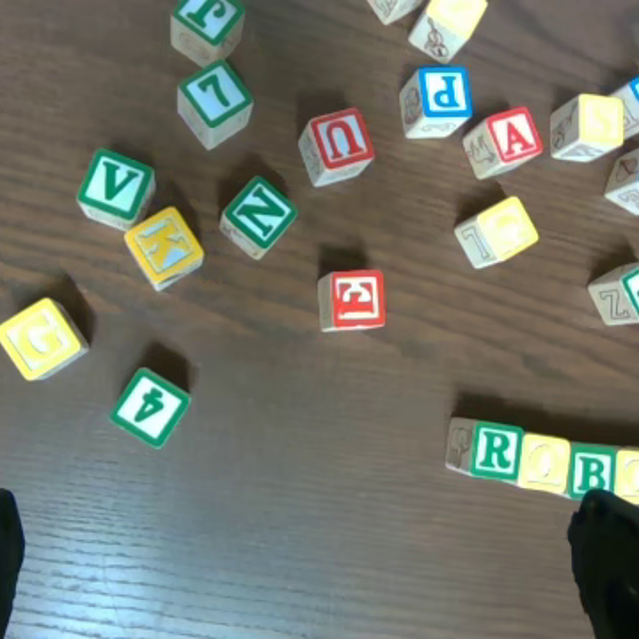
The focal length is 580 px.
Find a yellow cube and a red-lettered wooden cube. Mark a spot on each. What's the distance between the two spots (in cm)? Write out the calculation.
Yellow cube: at (41, 338), depth ≈ 27.7 cm
Red-lettered wooden cube: at (336, 149), depth ≈ 31.4 cm
Offset in the image plane ≈ 17.7 cm
Depth offset = 31.4 - 27.7 = 3.7 cm
Distance = sqrt(offset in the image plane^2 + depth offset^2) = sqrt(17.7^2 + 3.7^2) = 18.1 cm
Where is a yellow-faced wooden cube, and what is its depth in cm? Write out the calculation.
Pixel: (545, 451)
Opposite edges: (541, 491), (548, 436)
Apparent size = sqrt((548 - 541)^2 + (491 - 436)^2) = 55 px
Real size ≈ 3.1 cm
Depth = focal length * real size / apparent size = 580 * 3.1 / 55 = 32.7 cm
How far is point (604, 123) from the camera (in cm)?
34.8
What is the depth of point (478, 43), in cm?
37.1
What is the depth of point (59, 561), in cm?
29.9
